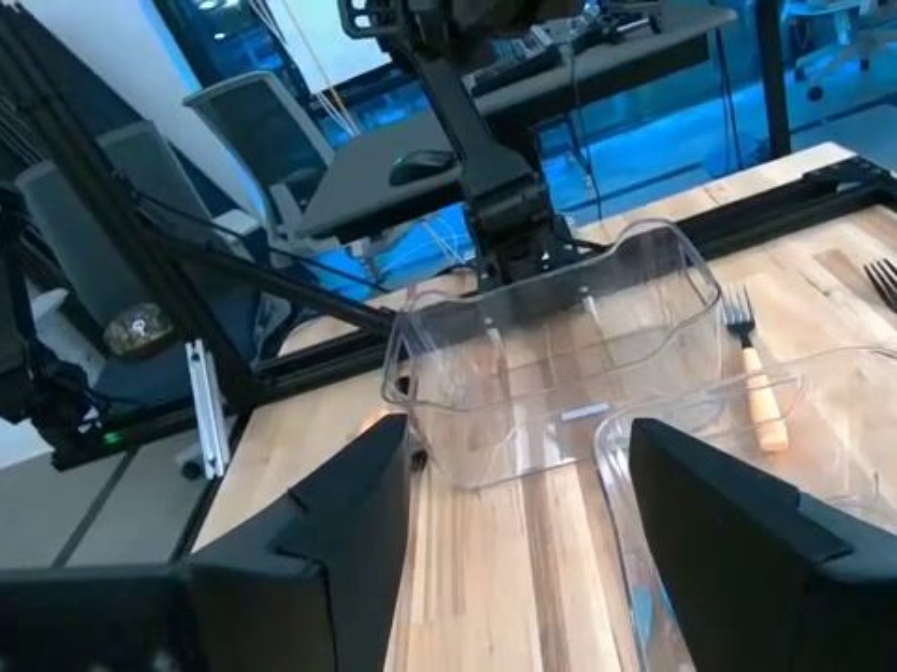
Depth-wise, along the approach, the orange handle seen at (763,404) lies in front of the fingers by 30.9 centimeters.
To bring the tool in line with the orange handle seen at (763,404), nudge it right.
